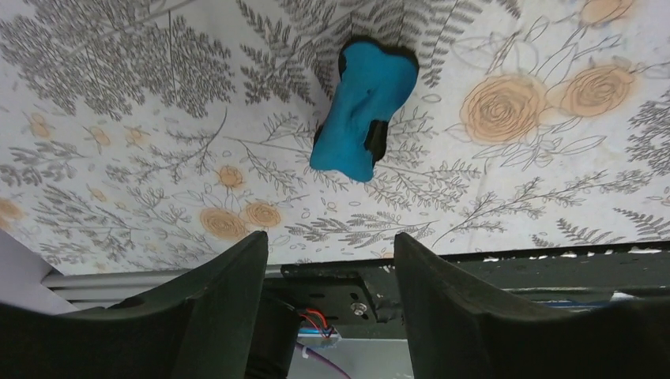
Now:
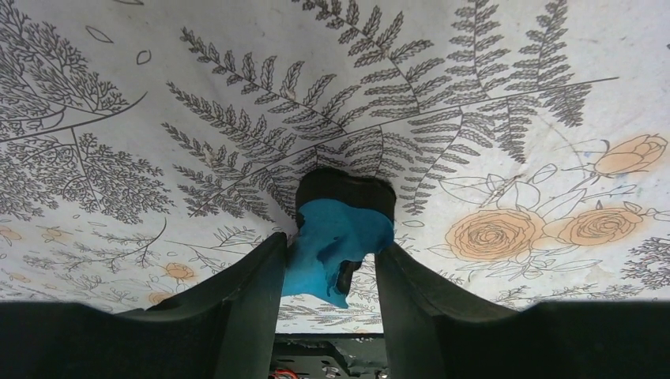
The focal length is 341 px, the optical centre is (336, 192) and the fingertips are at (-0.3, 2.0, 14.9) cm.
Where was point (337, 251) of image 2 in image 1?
[368, 105]
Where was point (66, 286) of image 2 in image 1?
[134, 204]
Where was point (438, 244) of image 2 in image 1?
[455, 123]
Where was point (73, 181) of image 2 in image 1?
[161, 71]
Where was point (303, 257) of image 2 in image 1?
[338, 115]
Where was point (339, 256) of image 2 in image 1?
[370, 111]
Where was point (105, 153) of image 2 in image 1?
[189, 36]
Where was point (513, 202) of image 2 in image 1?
[516, 65]
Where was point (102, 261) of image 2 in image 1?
[168, 168]
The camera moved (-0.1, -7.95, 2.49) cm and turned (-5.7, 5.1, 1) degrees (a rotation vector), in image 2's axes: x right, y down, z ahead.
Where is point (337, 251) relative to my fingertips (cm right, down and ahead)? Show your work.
Match in image 1: (368, 105)
Lens distortion: small
Corrected for the turn = (368, 105) rotated by (5.7, -5.1, -1) degrees = (336, 68)
Parallax in y = 68 - 251 = -183 px
Pixels from centre = 68 - 192 = -124 px
Depth = (focal length * move down - pixels from centre * move ahead) / parallax = (341 * (-7.95) - (-124) * 2.49) / (-183) = (-2710.95 - (-308.76)) / (-183) = -2402.19 / (-183) = 13.1 cm
Right of the camera = (x - centre x) * depth / focal length = (337 - 336) * 13.1 / 341 = 0.0 cm
Down from the camera = (y - centre y) * depth / focal length = (251 - 192) * 13.1 / 341 = 2.3 cm
From the fingertips = (right, down, depth) - fingertips = (0.0, 2.3, 13.1) - (-0.3, 2.0, 14.9) = (0.3, 0.3, -1.8) cm
Between the fingers? maybe
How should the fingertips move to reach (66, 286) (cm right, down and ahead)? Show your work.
Match in image 1: (134, 204)
Lens distortion: small
Corrected for the turn = (134, 204) rotated by (5.7, -5.1, -1) degrees = (90, 174)
Parallax in y = 174 - 286 = -112 px
Pixels from centre = 174 - 192 = -18 px
Depth = (focal length * move down - pixels from centre * move ahead) / parallax = (341 * (-7.95) - (-18) * 2.49) / (-112) = (-2710.95 - (-44.82)) / (-112) = -2666.13 / (-112) = 23.8 cm
Right of the camera: about -19.1 cm
Down from the camera: about 6.7 cm
From the fingertips = (right, down, depth) - fingertips = (-19.1, 6.7, 23.8) - (-0.3, 2.0, 14.9) = (-18.8, 4.7, 8.9) cm
Between the fingers? no
